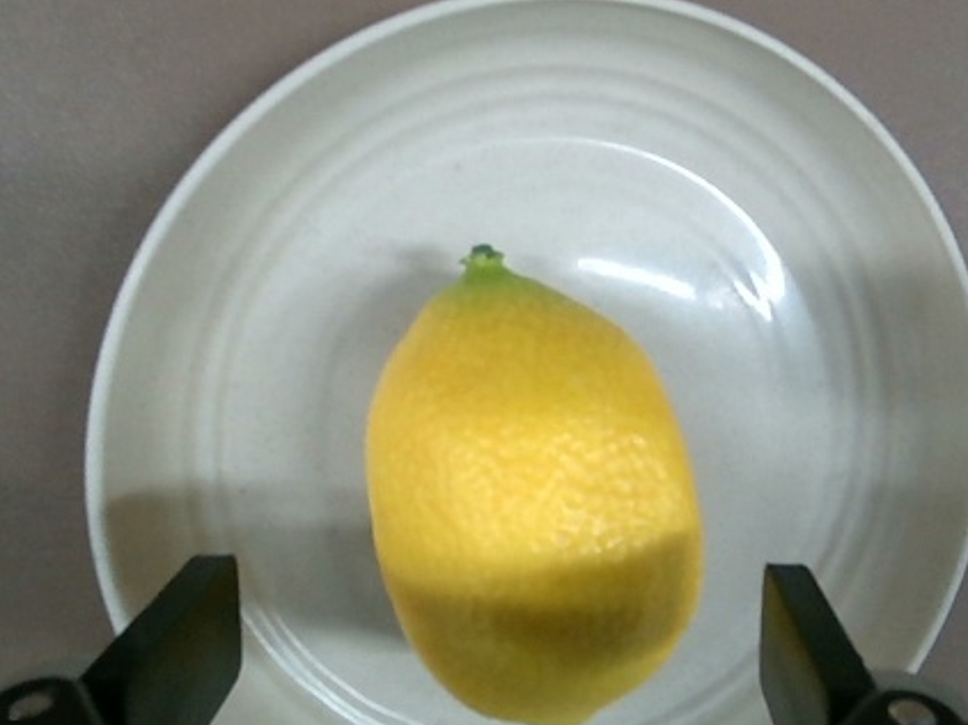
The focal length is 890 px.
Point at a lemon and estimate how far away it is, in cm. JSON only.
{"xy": [533, 499], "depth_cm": 14.8}
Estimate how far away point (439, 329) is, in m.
0.165
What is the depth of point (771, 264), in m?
0.212
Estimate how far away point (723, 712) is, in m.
0.212
